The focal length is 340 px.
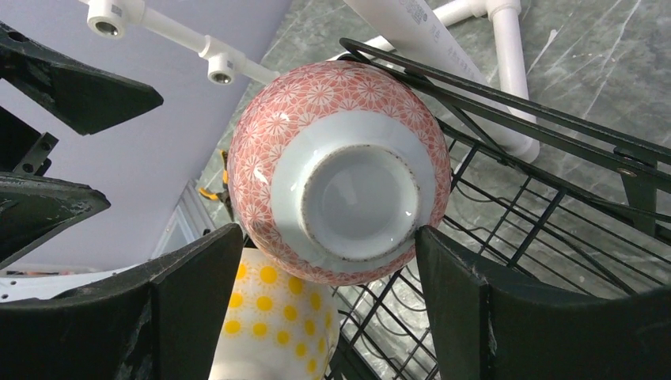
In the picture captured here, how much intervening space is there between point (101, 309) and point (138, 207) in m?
0.826

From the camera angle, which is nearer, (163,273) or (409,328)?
(163,273)

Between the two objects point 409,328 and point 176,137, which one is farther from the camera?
point 176,137

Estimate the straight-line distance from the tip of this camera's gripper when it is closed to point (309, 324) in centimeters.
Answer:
6.0

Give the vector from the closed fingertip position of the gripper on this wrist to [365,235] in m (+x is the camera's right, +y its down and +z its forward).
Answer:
(0.015, 0.000, -0.014)

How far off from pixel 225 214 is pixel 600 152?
666mm

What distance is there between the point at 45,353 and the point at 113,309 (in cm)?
1.3

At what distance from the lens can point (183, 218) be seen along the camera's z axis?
800mm

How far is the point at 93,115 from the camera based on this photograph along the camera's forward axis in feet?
0.743

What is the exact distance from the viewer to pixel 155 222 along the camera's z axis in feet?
2.697

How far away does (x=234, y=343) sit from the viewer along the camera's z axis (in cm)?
15.6

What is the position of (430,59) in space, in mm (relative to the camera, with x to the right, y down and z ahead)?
(46, -67, 179)

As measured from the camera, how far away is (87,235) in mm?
743

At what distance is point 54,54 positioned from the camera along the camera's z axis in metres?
0.204

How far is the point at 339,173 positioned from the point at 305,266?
0.048 metres

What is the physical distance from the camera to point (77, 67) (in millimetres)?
203

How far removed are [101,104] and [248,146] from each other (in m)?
0.143

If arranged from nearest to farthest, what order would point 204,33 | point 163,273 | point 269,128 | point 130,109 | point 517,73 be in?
point 163,273
point 269,128
point 130,109
point 517,73
point 204,33

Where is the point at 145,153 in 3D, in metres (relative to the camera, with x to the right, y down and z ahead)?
(-0.411, -0.074, 0.716)

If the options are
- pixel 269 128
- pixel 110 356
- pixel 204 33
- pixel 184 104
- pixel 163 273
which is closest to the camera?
pixel 110 356

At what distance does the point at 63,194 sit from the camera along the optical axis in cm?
15.6

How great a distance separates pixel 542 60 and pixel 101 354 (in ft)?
1.418

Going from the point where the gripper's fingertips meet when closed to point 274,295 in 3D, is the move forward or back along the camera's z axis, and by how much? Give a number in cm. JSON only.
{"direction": "forward", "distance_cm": 2.4}

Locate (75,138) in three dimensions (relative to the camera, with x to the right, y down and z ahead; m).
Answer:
(-0.489, -0.092, 0.624)

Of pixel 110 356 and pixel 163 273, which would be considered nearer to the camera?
pixel 110 356

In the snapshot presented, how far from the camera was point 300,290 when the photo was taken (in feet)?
0.600

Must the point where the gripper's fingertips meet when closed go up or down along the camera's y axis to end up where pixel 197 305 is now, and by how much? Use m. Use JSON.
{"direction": "down", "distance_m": 0.017}
